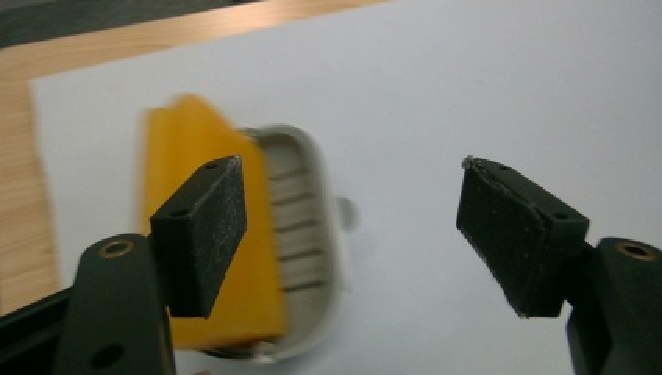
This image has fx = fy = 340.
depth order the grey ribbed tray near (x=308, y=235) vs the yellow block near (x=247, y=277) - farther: The grey ribbed tray
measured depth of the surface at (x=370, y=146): 27.0 cm
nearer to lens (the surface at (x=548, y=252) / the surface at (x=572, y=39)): The surface at (x=548, y=252)
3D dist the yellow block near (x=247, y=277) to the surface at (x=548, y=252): 12.8 cm
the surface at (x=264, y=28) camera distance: 31.3 cm
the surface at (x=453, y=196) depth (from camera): 25.9 cm
